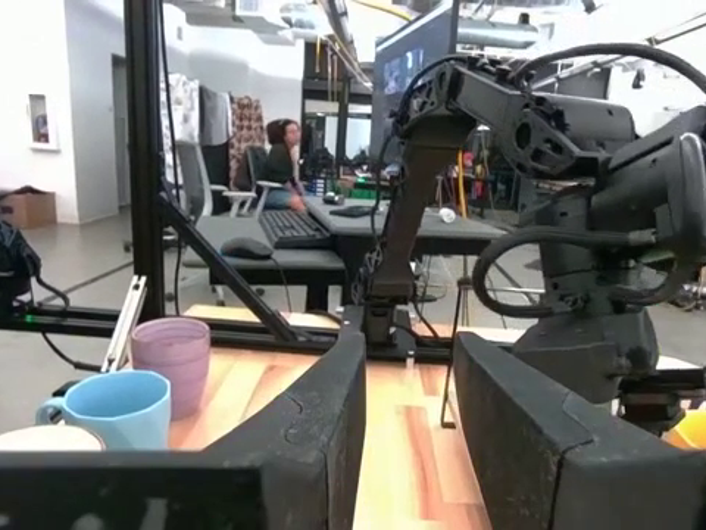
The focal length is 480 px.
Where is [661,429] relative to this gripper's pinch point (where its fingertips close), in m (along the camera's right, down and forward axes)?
(0.177, 0.083, 0.177)

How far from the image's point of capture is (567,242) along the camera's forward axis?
297mm

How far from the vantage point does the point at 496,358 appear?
0.087 meters

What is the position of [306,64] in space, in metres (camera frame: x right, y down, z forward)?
(-0.504, -2.207, 5.249)

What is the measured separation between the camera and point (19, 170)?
15.121 feet

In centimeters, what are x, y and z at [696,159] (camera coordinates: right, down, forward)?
(17.1, -5.2, 22.9)

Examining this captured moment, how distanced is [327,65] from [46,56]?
2.684 meters

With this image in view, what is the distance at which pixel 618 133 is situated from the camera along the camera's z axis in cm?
32.0

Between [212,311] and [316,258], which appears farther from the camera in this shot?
[316,258]

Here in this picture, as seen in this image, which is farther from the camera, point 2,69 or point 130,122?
point 2,69

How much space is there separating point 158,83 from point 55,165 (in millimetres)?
4829

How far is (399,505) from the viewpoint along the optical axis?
0.450m

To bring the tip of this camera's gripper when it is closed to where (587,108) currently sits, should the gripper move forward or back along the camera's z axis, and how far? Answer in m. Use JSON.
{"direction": "forward", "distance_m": 0.217}

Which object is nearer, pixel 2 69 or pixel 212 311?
pixel 212 311

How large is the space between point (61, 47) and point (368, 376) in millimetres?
5148

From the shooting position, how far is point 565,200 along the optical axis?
31.3 cm

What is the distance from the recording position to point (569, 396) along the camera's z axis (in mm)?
72

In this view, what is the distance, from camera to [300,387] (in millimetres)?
77

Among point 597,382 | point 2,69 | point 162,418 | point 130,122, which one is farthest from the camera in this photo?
point 2,69

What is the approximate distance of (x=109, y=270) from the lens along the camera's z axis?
3725mm

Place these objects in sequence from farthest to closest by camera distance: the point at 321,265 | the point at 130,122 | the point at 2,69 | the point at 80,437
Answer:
the point at 2,69 > the point at 321,265 > the point at 130,122 > the point at 80,437

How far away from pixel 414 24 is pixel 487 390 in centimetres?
127.7

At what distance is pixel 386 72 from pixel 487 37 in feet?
13.912

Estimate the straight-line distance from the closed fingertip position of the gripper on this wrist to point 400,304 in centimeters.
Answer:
64.3

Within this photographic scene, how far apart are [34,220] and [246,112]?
2301mm

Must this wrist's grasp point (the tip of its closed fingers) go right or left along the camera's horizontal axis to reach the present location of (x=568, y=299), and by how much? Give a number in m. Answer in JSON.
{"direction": "right", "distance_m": 0.126}

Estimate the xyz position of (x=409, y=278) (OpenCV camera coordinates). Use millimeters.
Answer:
(86, 21, 718)
